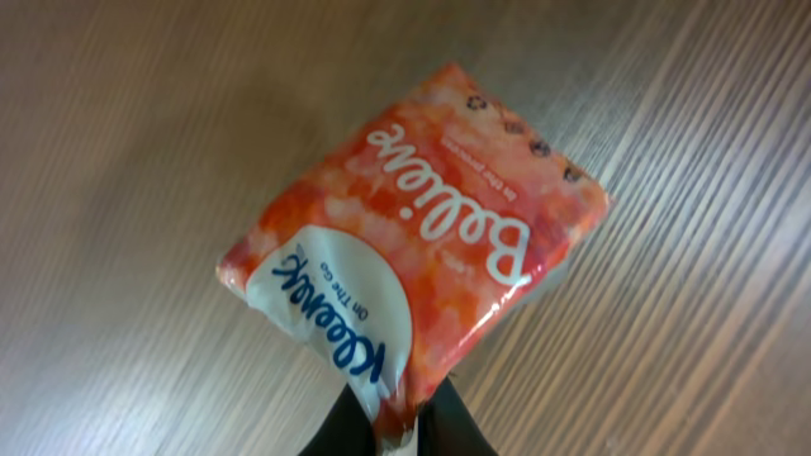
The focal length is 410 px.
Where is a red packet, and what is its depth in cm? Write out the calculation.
Location: (389, 257)
Edge pixels: (322, 163), (497, 320)
Apparent span = sqrt((497 - 322)^2 + (320 - 163)^2) = 235 px
Real span ≈ 4.9 cm
Distance = focal length * real span / apparent span = 410 * 4.9 / 235 = 8.5 cm
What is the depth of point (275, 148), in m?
0.160
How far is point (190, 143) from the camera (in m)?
0.153
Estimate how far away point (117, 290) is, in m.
0.158
